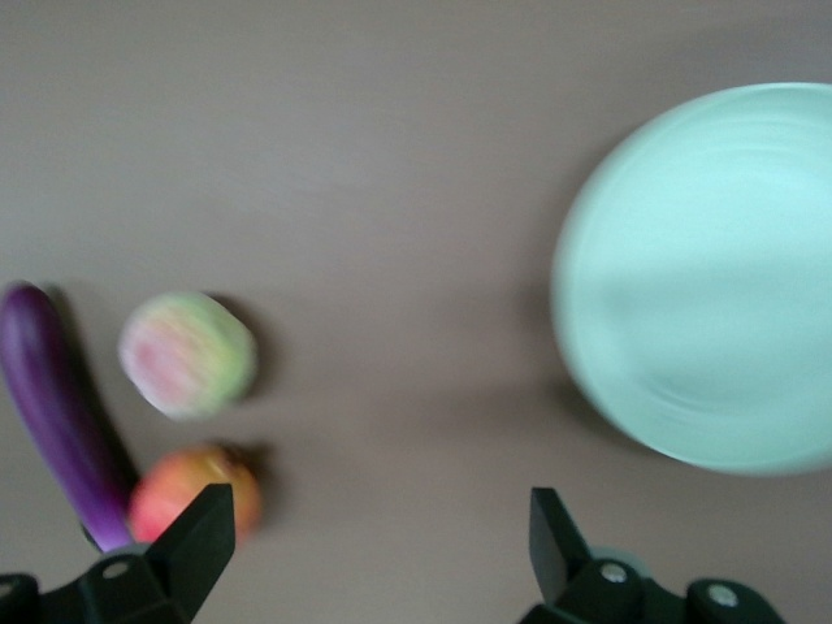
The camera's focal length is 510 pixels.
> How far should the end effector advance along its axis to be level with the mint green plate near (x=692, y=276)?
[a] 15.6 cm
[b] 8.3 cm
[a] 15.6 cm
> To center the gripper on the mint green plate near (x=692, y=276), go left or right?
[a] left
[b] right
[b] right
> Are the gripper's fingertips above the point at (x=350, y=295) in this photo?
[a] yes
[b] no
[b] no
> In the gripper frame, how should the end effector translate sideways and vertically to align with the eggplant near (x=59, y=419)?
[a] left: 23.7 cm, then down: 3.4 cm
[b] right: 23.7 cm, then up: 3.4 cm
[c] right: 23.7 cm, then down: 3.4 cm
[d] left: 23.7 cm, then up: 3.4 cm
[a] left: 23.7 cm, then down: 3.4 cm
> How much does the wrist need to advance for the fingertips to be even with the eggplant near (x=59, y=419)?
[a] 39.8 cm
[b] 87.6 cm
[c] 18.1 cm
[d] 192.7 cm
[c] 18.1 cm
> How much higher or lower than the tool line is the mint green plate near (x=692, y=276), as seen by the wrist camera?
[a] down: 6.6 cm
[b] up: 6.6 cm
[b] up: 6.6 cm
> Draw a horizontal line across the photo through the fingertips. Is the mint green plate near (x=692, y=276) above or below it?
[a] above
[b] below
[a] above
